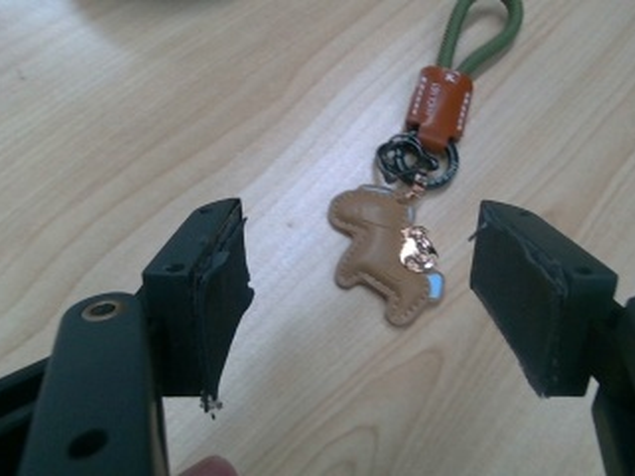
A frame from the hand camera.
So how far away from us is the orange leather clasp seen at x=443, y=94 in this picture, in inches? Somewhere near 7.4 in.
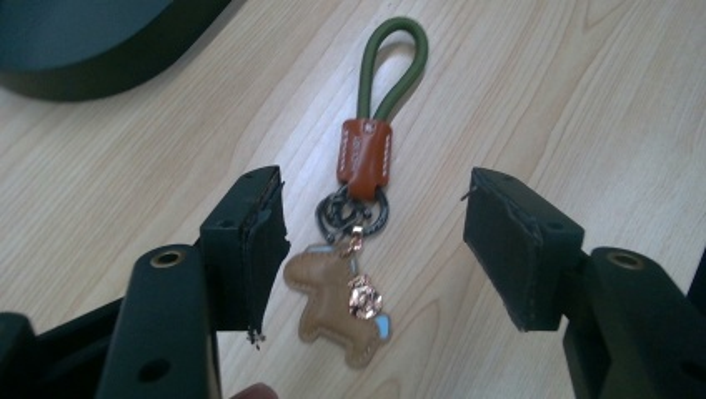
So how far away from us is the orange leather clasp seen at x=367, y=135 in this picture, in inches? Somewhere near 7.0 in.
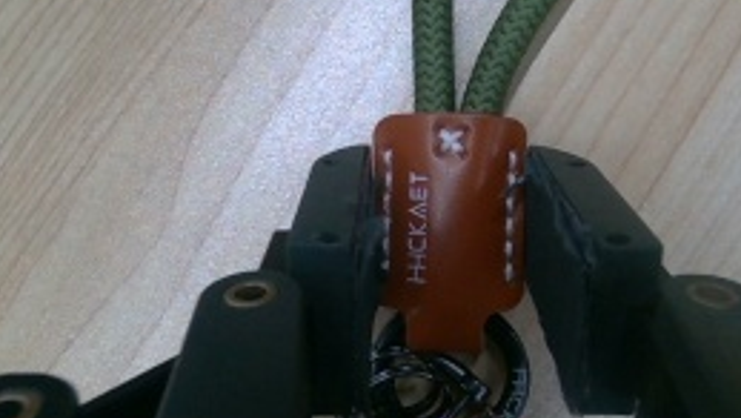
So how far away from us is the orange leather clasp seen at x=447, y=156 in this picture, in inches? Somewhere near 3.5 in.
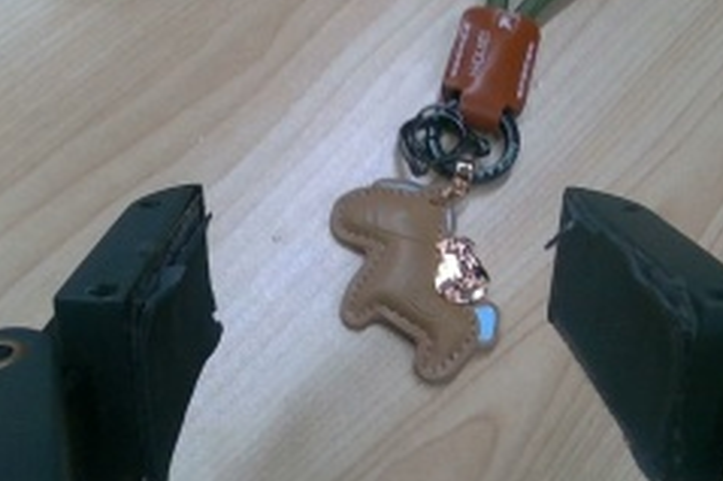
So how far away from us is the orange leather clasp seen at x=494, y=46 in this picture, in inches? Somewhere near 7.8 in.
